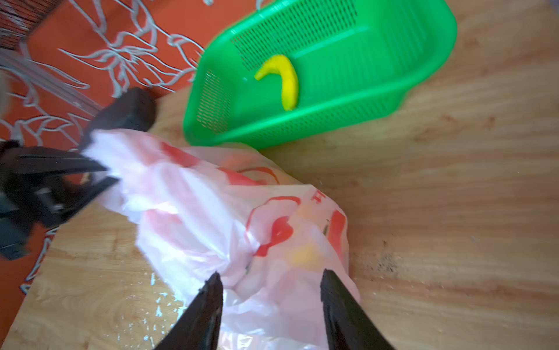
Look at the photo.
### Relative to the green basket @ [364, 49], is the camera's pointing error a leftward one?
Yes

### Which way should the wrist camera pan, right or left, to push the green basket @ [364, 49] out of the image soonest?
Left

